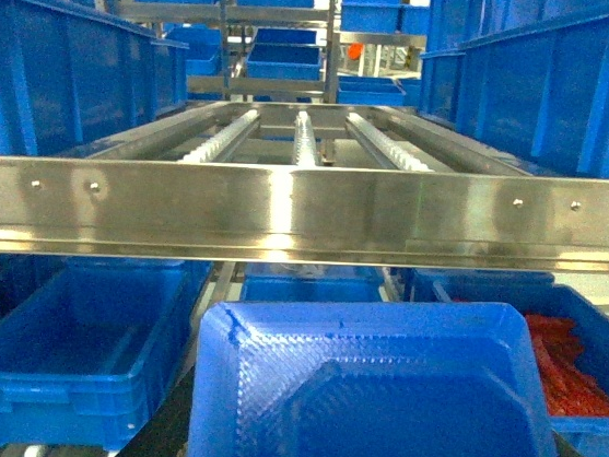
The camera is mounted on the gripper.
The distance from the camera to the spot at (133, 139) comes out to 55.7cm.
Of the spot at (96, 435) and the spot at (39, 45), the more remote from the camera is the spot at (96, 435).
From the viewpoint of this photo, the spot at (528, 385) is 6.1cm away.
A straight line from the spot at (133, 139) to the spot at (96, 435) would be 51.2cm long.
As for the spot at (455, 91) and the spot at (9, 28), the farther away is the spot at (455, 91).
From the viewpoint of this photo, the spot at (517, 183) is 42.2cm away.
